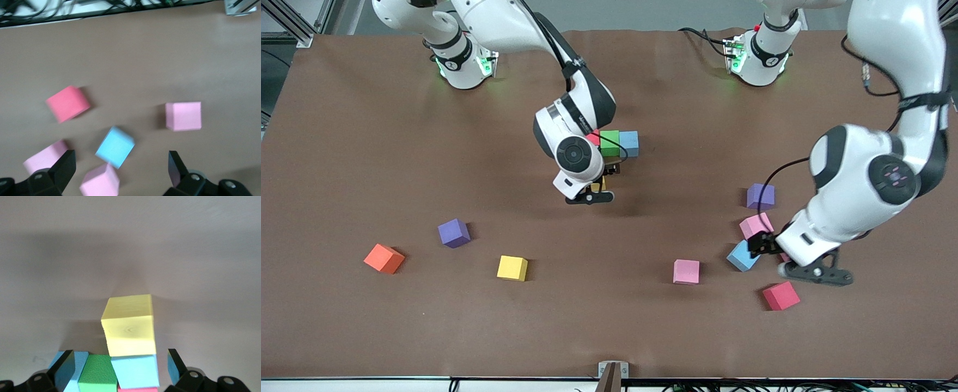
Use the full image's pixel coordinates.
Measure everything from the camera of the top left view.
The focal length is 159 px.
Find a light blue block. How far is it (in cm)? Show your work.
Location: (115, 147)
Endpoints: (104, 139), (127, 155)
Apparent size = √((127 − 104)² + (155 − 139)²) = 28 px
Physical size ≈ 6.2 cm
Distance from the camera = focal length × physical size / apparent size = 159 × 6.2 / 28 = 35.2 cm
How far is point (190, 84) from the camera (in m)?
0.41
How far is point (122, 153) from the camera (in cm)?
34.6
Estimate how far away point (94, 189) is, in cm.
34.3
